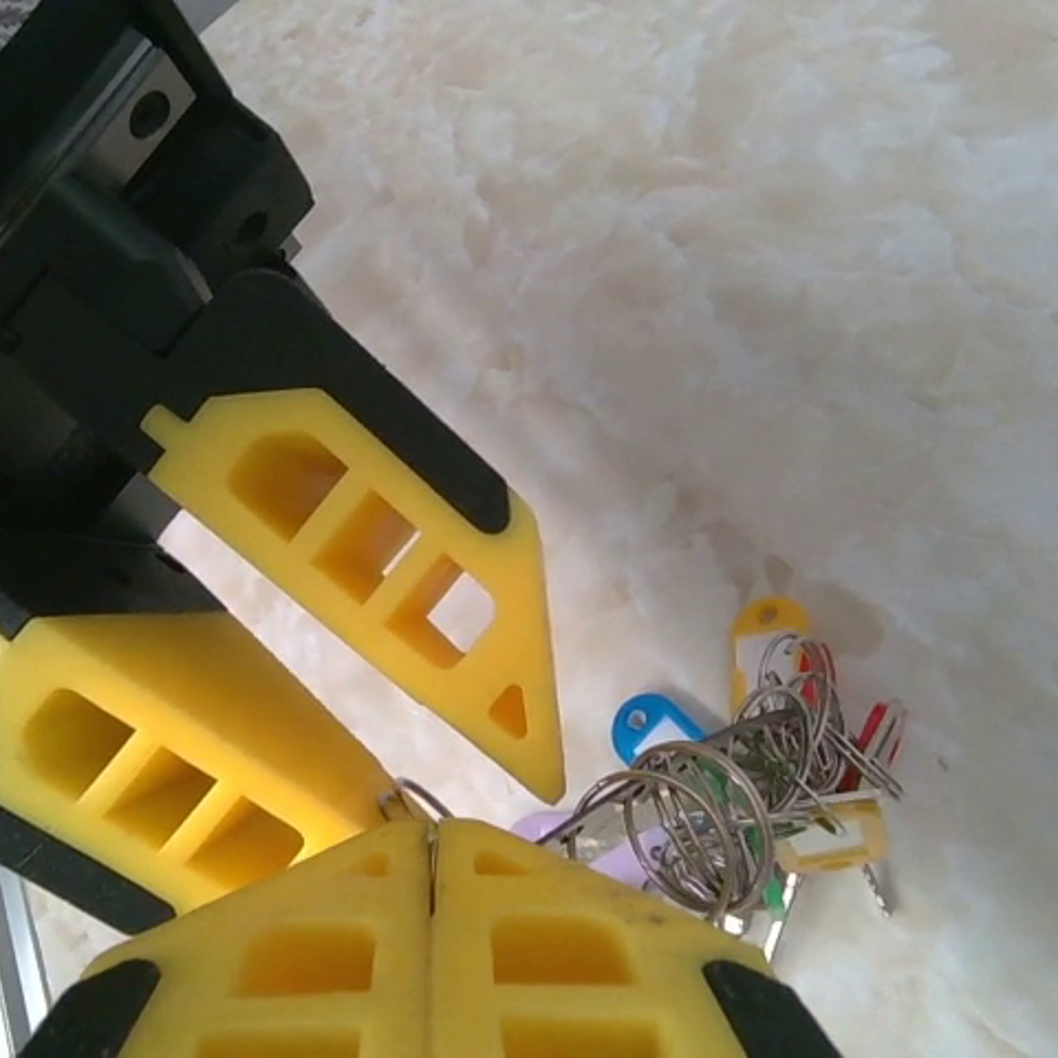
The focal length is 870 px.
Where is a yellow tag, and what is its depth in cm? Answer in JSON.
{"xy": [779, 640], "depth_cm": 24.8}
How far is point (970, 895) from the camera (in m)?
0.207
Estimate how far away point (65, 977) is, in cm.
29.8
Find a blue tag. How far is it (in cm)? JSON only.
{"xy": [651, 724], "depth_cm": 25.0}
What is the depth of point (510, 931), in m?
0.071
